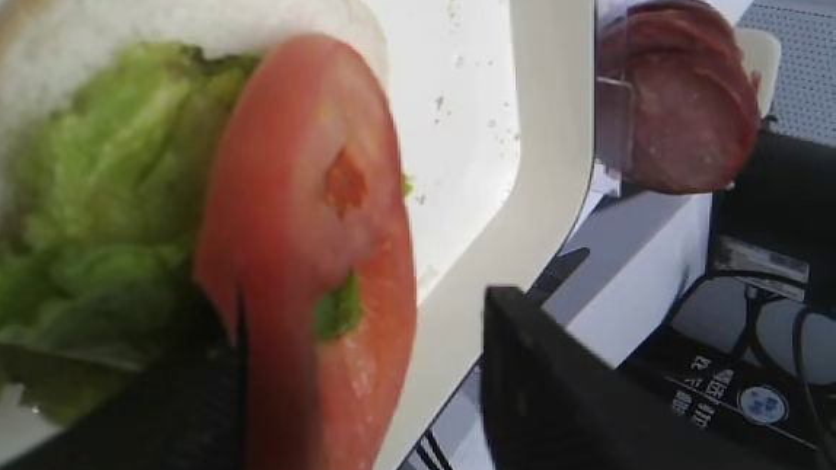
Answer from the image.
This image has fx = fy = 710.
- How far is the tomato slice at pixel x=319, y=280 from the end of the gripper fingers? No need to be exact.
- Approx. 2 centimetres.
